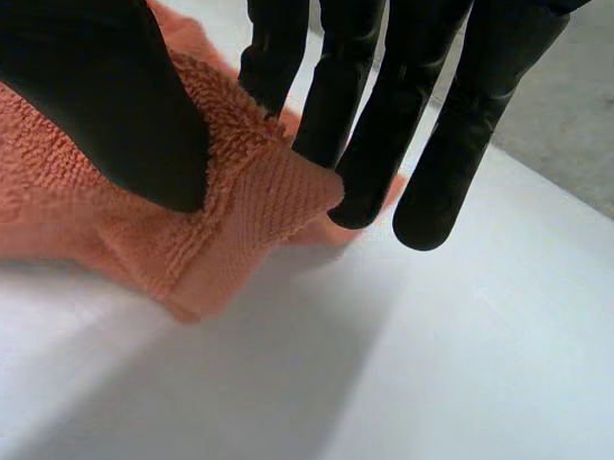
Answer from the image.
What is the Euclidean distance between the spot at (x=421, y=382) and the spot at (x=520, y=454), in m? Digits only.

0.051

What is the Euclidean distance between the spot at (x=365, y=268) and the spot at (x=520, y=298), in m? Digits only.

0.116

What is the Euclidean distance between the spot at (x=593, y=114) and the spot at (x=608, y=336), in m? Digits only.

0.327

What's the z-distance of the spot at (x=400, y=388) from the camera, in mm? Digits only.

192

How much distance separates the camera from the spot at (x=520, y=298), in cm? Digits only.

28.8

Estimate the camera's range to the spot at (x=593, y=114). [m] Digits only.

0.526

